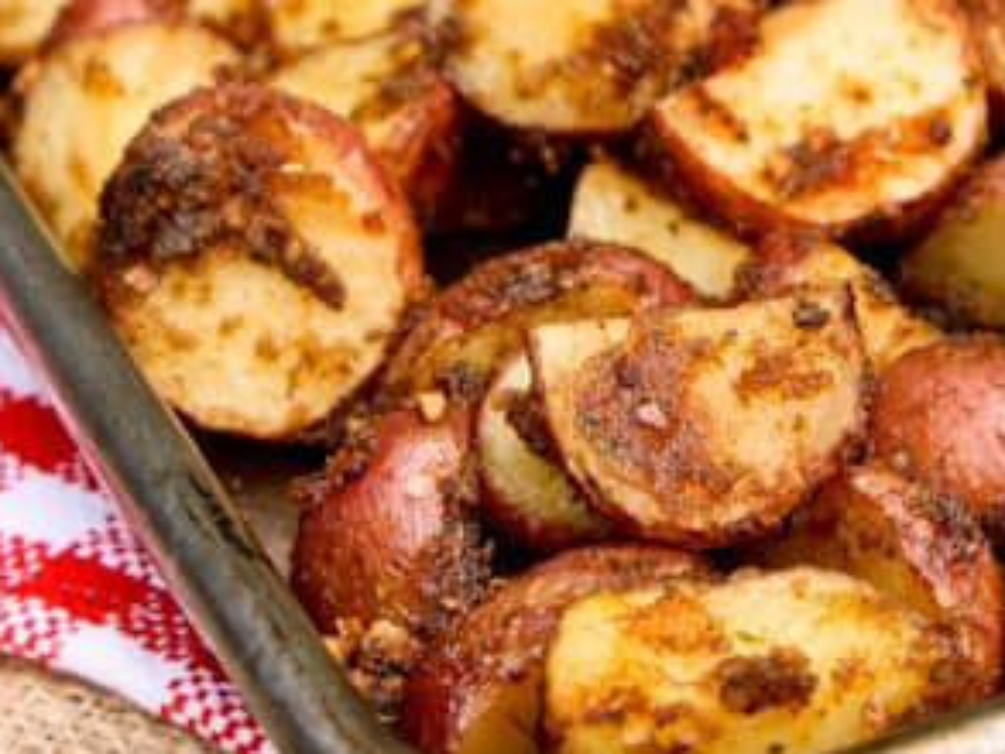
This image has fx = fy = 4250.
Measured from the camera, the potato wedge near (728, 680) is 49.5 centimeters away.
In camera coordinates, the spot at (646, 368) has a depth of 53.3 centimeters.
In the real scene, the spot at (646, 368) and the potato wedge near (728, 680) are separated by 5.1 centimeters, point to point.
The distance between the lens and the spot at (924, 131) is 59.5 centimeters.
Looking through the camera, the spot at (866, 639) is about 50.2 centimeters away.
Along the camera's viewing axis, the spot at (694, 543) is 52.8 centimeters out.
